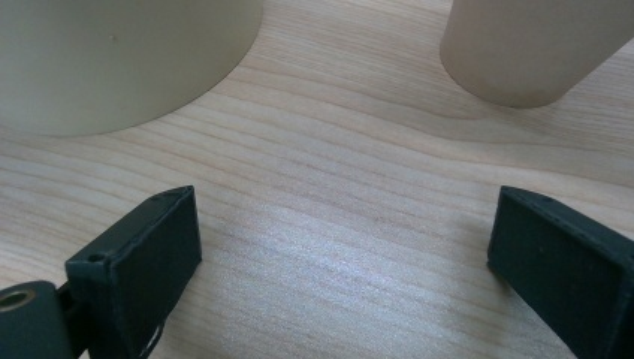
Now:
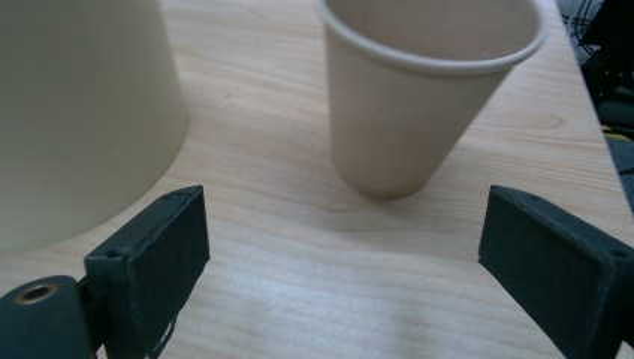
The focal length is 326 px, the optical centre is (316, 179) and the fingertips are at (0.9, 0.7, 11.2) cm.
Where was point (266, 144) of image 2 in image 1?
[359, 38]
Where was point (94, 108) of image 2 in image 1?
out of view
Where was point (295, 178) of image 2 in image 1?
[397, 77]
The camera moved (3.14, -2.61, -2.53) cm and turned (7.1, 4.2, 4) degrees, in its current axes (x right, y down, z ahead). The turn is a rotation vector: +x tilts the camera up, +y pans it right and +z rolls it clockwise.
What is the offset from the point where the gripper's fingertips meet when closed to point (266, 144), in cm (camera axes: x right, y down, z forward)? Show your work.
Same point in image 1: (359, 38)
Lens distortion: small
With the camera's turn undone = (359, 38) rotated by (-7.1, -4.2, -4) degrees = (325, 83)
Shift in y = 83 - 144 = -61 px
Pixels from centre = 83 - 179 = -96 px
Depth = (focal length * move down - pixels from centre * move ahead) / shift = (326 * (-2.61) - (-96) * (-2.53)) / (-61) = (-850.86 - 242.88) / (-61) = -1093.74 / (-61) = 17.9 cm
Right of the camera = (x - centre x) * depth / focal length = (266 - 316) * 17.9 / 326 = -2.7 cm
Down from the camera = (y - centre y) * depth / focal length = (144 - 179) * 17.9 / 326 = -1.9 cm
Offset = (right, down, depth) - fingertips = (-2.7, -1.9, 17.9) - (0.9, 0.7, 11.2) = (-3.6, -2.6, 6.7) cm
If I closed now, would that point be between the fingertips? no
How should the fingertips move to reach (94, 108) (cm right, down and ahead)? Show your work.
Same point in image 1: out of view, so can't triangulate
Estimated depth ≈ 11.8 cm
Right of the camera = (x - centre x) * depth / focal length = (94 - 316) * 11.8 / 326 = -8.0 cm
Down from the camera = (y - centre y) * depth / focal length = (108 - 179) * 11.8 / 326 = -2.6 cm
Offset = (right, down, depth) - fingertips = (-8.0, -2.6, 11.8) - (0.9, 0.7, 11.2) = (-8.9, -3.3, 0.6) cm
If I closed now, would that point be between the fingertips? no
